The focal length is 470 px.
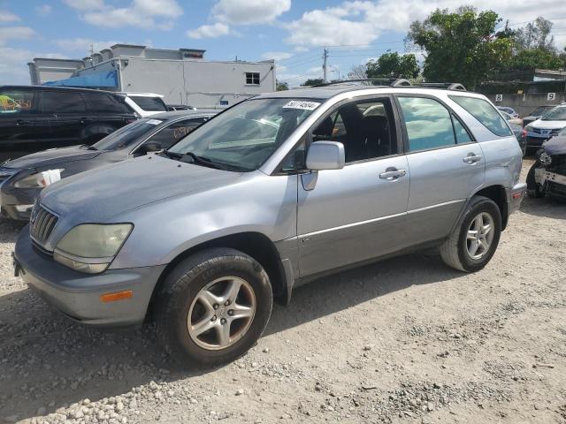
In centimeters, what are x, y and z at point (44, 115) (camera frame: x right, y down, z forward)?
(-423, -172, 830)

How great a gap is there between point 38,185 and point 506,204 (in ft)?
17.0

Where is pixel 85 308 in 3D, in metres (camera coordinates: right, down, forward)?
(-1.08, 0.53, 2.57)

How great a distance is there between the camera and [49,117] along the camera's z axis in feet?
27.2

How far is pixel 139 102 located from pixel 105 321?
34.2 ft

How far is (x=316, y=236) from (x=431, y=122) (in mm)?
1665

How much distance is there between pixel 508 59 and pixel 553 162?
2551 cm

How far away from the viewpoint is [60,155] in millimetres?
6078

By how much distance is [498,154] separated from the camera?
177 inches

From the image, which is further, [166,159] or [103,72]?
[103,72]

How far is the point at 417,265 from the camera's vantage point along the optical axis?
4.85 metres

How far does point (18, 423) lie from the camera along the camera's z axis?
2.51m

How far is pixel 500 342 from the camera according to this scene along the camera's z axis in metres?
3.34

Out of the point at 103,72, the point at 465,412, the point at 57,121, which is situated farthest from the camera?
the point at 103,72

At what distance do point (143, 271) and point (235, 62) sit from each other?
2694 centimetres

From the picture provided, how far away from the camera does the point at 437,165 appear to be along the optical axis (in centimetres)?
398

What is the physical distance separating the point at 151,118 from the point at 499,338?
519 centimetres

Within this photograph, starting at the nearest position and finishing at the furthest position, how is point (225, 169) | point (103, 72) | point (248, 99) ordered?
point (225, 169), point (248, 99), point (103, 72)

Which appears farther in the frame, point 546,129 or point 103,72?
point 103,72

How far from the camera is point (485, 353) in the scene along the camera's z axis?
3199 millimetres

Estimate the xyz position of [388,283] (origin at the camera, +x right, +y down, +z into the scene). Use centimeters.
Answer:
(99, 67, 439)

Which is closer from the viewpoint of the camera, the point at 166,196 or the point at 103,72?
the point at 166,196

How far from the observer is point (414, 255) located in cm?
515
